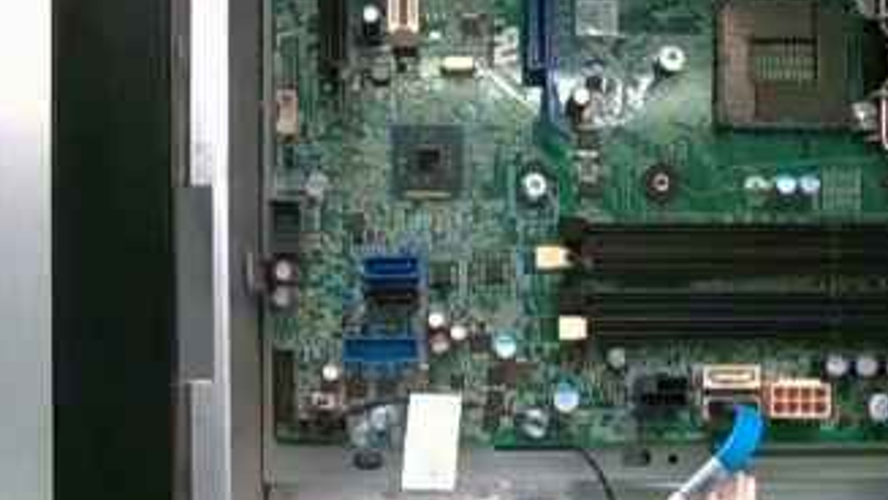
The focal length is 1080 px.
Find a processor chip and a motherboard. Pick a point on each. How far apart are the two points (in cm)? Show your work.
Processor chip: at (778, 47), depth: about 33.0 cm
Motherboard: at (585, 191), depth: about 32.7 cm
Gap across the image: about 7.5 cm
Depth gap = 33.0 - 32.7 = 0.3 cm
Distance = sqrt(gap across the image^2 + depth gap^2) = sqrt(7.5^2 + 0.3^2) = 7.5 cm
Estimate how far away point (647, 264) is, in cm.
32.3
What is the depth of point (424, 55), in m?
0.33
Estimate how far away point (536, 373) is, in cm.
32.7
